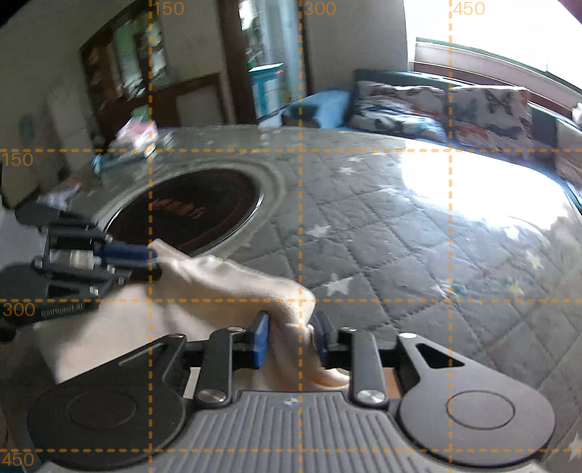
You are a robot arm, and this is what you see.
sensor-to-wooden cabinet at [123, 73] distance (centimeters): 293.9
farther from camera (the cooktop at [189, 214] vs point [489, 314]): cooktop at [189, 214]
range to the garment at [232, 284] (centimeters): 17.0
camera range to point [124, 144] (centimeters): 54.3
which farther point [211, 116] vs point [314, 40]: point [211, 116]
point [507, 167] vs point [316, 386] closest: point [316, 386]
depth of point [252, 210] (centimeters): 30.3
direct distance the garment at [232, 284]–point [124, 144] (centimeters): 61.0
